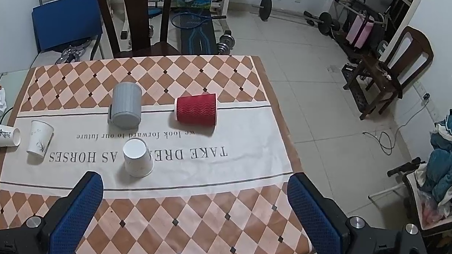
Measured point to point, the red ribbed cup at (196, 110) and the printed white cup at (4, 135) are 54.5 cm apart.
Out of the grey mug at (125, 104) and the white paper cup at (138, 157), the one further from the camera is the grey mug.
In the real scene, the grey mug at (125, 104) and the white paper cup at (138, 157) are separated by 14.8 cm, point to point.
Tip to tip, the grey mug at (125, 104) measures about 12.5 cm.
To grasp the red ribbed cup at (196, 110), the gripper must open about 10.5 cm.
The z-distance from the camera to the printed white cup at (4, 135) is 45.8 cm.
